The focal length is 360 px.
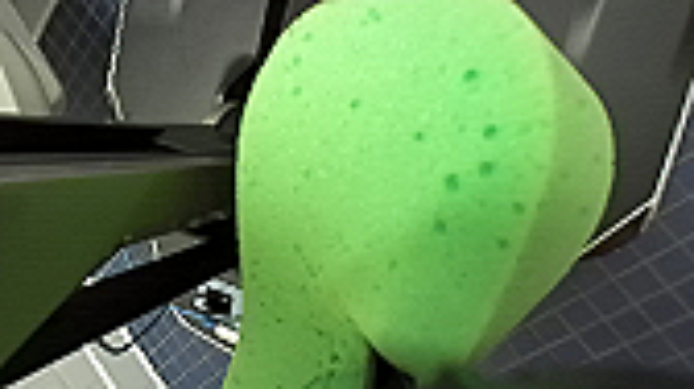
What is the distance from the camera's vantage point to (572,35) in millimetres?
336

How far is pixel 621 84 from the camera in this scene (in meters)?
0.322

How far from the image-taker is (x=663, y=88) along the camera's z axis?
1.032 feet

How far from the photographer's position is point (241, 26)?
441mm

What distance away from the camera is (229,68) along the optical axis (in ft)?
1.472

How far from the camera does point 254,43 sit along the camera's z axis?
44.0cm

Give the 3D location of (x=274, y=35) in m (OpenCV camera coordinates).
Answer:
(-0.079, -0.205, 0.456)

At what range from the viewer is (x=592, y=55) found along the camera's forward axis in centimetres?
33.0

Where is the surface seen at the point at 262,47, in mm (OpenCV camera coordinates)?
(-92, -185, 445)

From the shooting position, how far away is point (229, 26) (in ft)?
1.460

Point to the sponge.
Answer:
(415,175)

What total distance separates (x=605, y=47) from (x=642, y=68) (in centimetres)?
3.6
